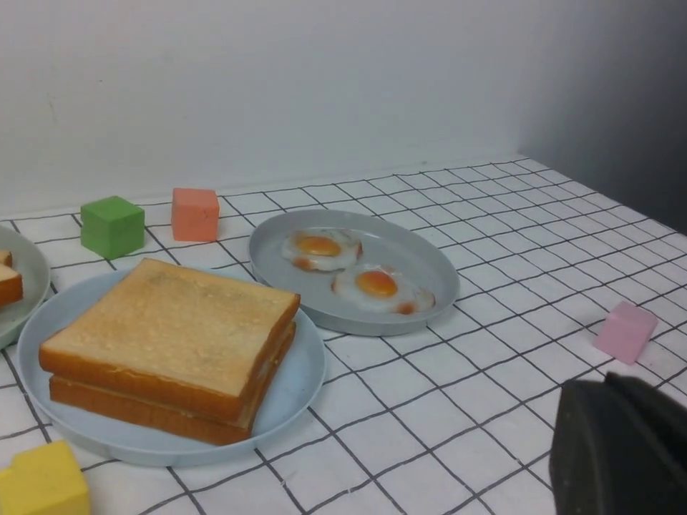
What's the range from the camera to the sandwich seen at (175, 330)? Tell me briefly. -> Estimated at 386 millimeters.
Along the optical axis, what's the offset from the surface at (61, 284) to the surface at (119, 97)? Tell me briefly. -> 88 millimeters more distance.
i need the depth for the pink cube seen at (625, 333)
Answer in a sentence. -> That's 529 millimeters.
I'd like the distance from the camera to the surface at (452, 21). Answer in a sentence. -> It's about 758 millimeters away.
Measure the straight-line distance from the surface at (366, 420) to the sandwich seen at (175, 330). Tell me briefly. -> Approximately 132 millimeters.
